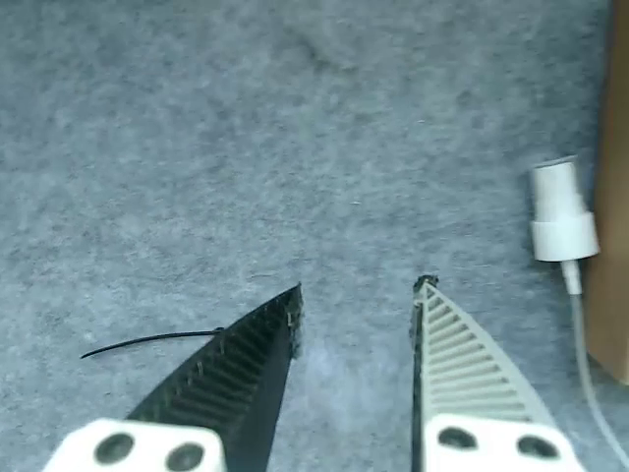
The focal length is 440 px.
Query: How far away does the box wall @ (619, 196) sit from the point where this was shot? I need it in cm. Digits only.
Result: 17.0
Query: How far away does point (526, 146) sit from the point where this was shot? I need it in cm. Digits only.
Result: 19.1
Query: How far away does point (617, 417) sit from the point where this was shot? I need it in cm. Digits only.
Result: 20.8
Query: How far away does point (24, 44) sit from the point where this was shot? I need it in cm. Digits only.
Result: 21.0
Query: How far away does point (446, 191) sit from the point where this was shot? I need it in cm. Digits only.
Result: 19.9
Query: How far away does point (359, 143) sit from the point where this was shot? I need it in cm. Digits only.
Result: 19.9
